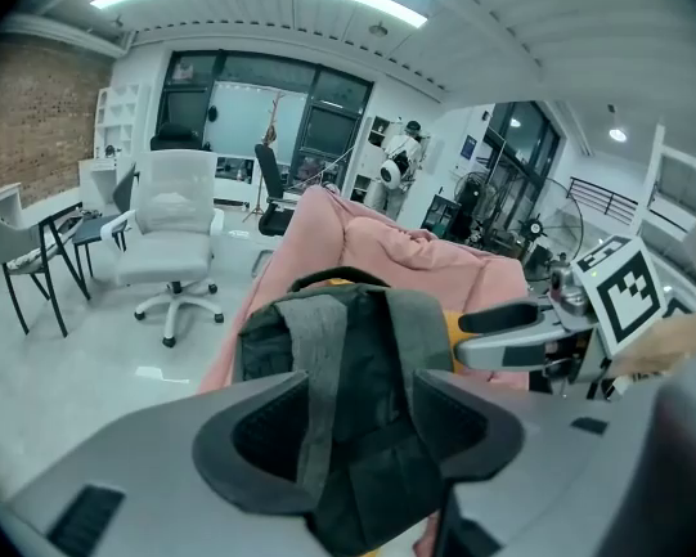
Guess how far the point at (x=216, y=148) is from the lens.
2.75 m
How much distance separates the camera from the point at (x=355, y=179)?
2.82 m
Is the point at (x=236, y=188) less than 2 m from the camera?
No
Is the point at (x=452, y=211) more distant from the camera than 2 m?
Yes
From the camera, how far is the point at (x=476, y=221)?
3.91 m
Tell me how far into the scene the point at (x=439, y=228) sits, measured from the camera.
3.52 m
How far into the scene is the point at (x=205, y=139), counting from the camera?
2.60 m
